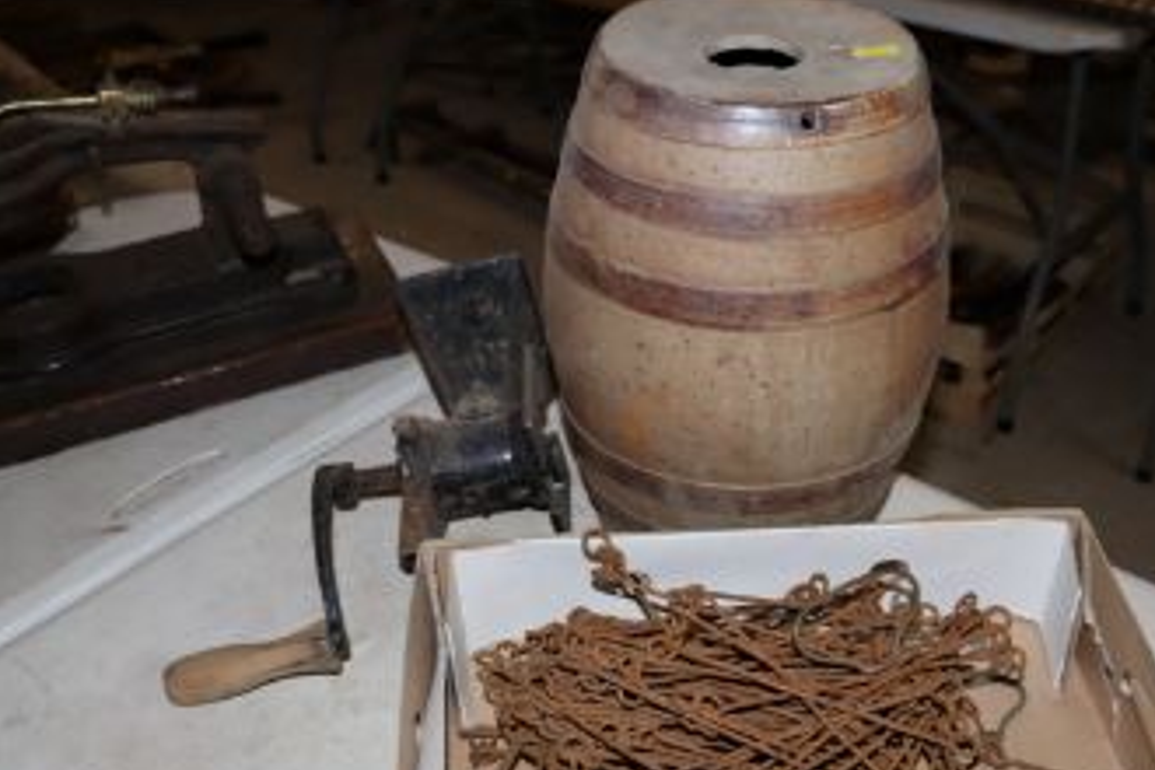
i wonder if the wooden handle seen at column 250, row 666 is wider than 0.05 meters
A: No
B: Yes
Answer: A
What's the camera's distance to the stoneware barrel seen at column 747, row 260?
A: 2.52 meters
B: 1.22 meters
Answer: B
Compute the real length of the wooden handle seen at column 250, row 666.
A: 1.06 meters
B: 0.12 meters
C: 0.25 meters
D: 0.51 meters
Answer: B
